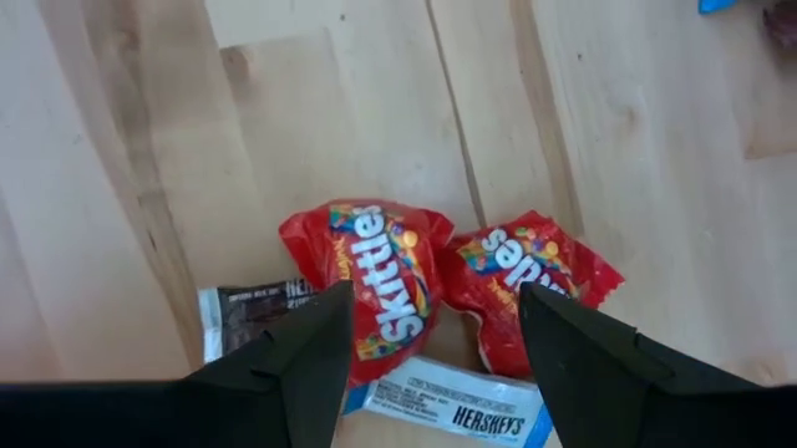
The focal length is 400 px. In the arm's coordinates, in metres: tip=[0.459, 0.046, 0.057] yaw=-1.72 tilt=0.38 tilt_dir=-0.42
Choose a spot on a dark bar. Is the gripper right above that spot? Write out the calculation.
Dark bar: pixel (247, 312)
Spot straight below the gripper: (423, 285)
Error right in the image ≈ -0.064 m
Error up in the image ≈ -0.012 m
Image right, in the arm's axes = (cos(yaw), sin(yaw)) = (cos(-1.72), sin(-1.72)) = (-0.149, -0.989)
Image up, in the arm's axes = (-sin(yaw), cos(yaw)) = (0.989, -0.149)
Move = error right × image right + error up × image up = -0.064 × (-0.149, -0.989) + (-0.012) × (0.989, -0.149) = (-0.002, 0.065) m
New position = tip + move = (0.459, 0.046) + (-0.002, 0.065) = (0.457, 0.111) m
Length of the move = √((-0.002)² + 0.065²) = 0.065 m
Lined up (within 0.02 m)? 0.065 ≥ 0.02, so no
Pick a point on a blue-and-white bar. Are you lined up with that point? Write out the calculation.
Blue-and-white bar: pixel (460, 405)
Spot straight below the gripper: (423, 285)
Error right in the image ≈ 0.017 m
Error up in the image ≈ -0.049 m
Image right, in the arm's axes = (cos(yaw), sin(yaw)) = (cos(-1.72), sin(-1.72)) = (-0.149, -0.989)
Image up, in the arm's axes = (-sin(yaw), cos(yaw)) = (0.989, -0.149)
Move = error right × image right + error up × image up = 0.017 × (-0.149, -0.989) + (-0.049) × (0.989, -0.149) = (-0.051, -0.010) m
New position = tip + move = (0.459, 0.046) + (-0.051, -0.010) = (0.408, 0.036) m
Length of the move = √((-0.051)² + (-0.010)²) = 0.052 m
Lined up (within 0.02 m)? 0.052 ≥ 0.02, so no
